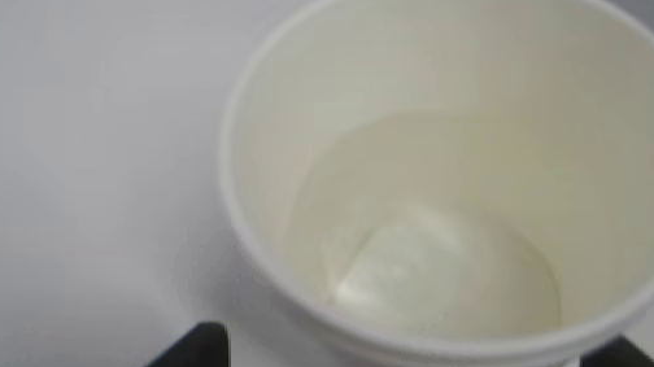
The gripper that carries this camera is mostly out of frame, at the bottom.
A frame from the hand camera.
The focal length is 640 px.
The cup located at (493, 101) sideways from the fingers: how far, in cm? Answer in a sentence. To line the gripper up with the cup located at (493, 101), it needs to move 1.9 centimetres to the right.
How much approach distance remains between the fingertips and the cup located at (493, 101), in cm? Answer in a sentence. For the fingertips to be even with the cup located at (493, 101), the arm must advance 3.7 centimetres.
